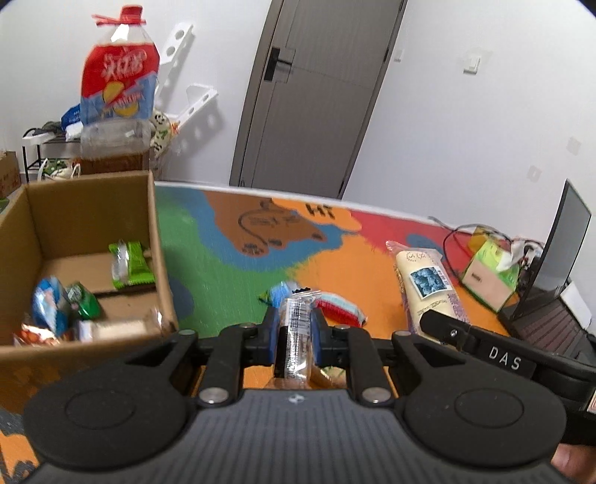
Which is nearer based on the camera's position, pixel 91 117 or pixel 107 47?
pixel 107 47

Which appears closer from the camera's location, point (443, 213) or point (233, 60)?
point (443, 213)

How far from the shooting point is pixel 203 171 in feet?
5.878

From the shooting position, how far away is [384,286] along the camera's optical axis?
36.1cm

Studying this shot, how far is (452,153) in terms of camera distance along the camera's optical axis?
3.498 feet

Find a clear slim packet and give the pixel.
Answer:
[297, 328]

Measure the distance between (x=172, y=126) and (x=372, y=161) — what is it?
126.7cm

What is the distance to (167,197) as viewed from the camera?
15.99 inches

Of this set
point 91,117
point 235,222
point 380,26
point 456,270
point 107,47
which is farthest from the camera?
point 380,26

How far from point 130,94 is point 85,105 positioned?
0.062m

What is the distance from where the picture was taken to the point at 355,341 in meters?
0.093

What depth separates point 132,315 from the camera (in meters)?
0.213

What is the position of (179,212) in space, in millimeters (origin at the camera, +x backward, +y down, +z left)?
(-382, -53, 170)

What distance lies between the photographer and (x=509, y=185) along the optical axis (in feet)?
2.556

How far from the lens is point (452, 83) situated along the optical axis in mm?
1012

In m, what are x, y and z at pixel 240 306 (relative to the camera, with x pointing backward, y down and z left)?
(-0.271, 0.059, 0.055)

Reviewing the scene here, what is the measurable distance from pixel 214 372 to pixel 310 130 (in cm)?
189.7

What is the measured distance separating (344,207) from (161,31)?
1632 mm
